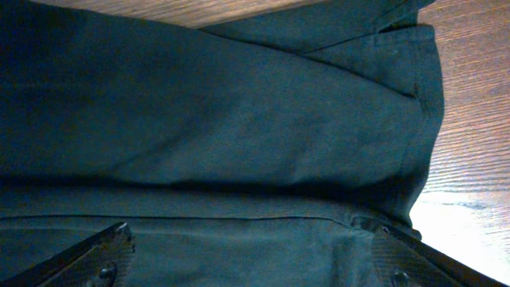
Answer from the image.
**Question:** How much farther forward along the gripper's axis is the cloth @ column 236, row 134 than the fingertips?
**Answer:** Approx. 12 centimetres

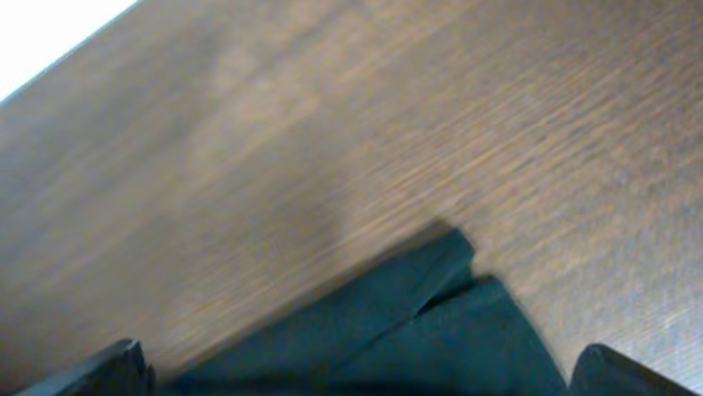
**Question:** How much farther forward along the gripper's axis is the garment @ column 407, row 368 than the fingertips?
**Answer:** Approx. 9 centimetres

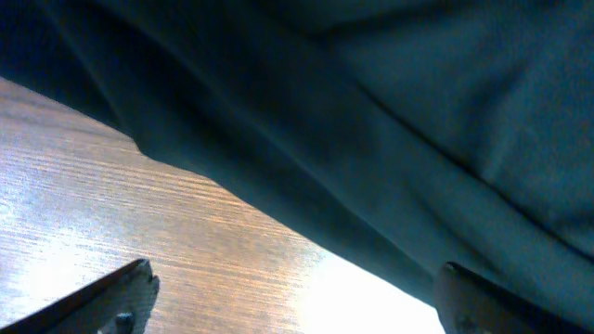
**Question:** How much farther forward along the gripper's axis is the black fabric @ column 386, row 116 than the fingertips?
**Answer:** Approx. 8 centimetres

